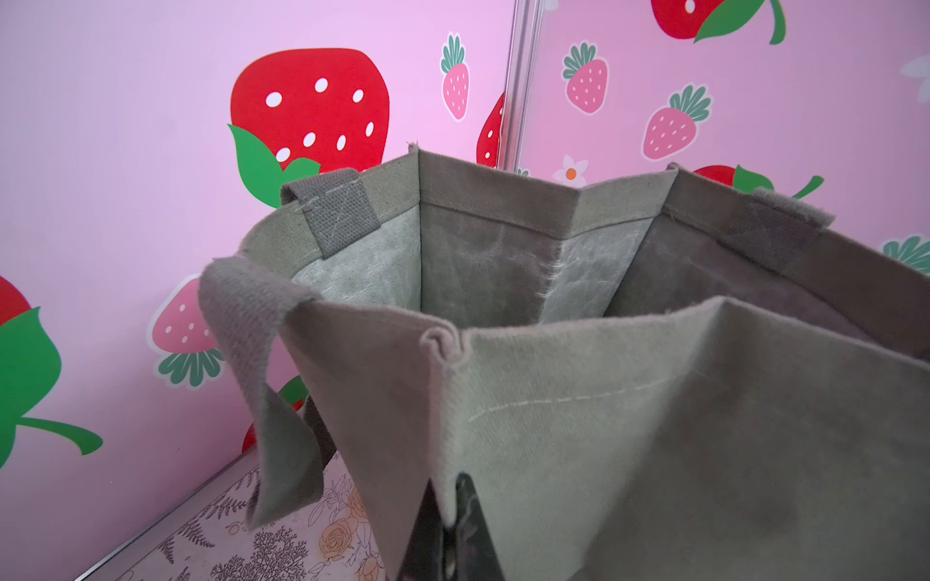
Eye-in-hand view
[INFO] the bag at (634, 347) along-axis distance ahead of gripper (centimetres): 1
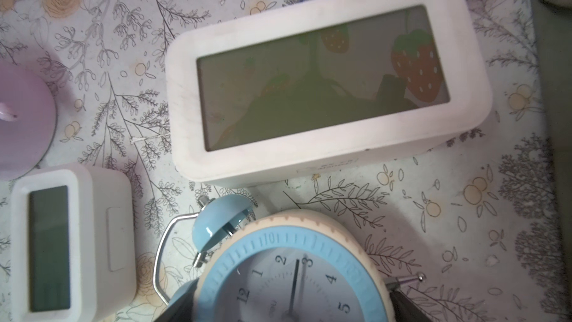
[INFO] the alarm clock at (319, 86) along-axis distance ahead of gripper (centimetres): 4
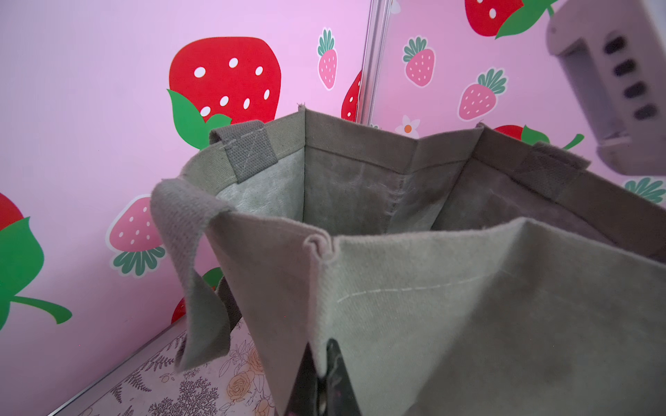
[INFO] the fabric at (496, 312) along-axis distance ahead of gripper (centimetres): 2
